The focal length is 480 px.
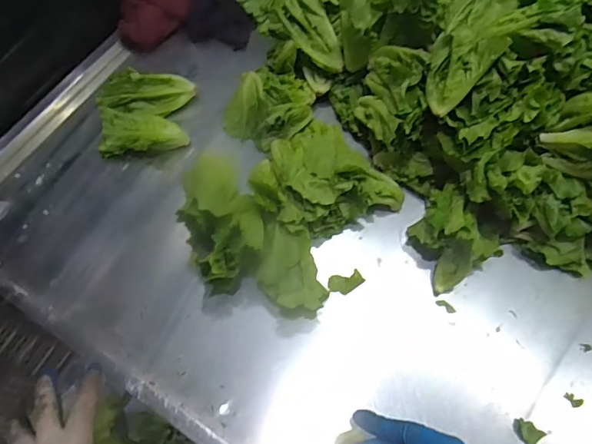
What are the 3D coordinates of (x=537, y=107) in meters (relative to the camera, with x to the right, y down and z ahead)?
(0.249, -0.118, 0.494)

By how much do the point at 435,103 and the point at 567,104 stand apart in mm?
155

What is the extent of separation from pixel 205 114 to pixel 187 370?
1.220 ft

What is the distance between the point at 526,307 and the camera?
0.573m

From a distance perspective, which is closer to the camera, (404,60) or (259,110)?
(404,60)

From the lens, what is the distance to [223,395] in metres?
0.541

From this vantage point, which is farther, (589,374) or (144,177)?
(144,177)

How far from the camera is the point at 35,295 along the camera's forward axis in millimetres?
598

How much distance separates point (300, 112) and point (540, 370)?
0.439m

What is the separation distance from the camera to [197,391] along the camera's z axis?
0.543m

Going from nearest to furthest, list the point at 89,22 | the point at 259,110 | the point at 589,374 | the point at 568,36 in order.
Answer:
the point at 568,36 < the point at 589,374 < the point at 259,110 < the point at 89,22

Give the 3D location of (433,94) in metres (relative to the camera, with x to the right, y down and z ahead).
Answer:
(0.159, -0.148, 0.554)

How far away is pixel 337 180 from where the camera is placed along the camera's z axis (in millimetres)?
570

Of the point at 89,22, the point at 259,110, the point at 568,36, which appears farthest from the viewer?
the point at 89,22

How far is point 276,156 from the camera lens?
62.0 centimetres

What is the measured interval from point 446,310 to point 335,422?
18.6 centimetres

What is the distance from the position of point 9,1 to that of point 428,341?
2.274 feet

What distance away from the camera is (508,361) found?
548 millimetres

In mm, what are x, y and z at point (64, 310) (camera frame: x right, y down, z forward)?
(-286, 110, 591)

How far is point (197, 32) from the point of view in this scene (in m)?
0.771

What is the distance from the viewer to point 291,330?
1.911 ft

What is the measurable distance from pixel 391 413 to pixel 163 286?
31.6 cm

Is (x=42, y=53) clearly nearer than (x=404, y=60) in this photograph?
No
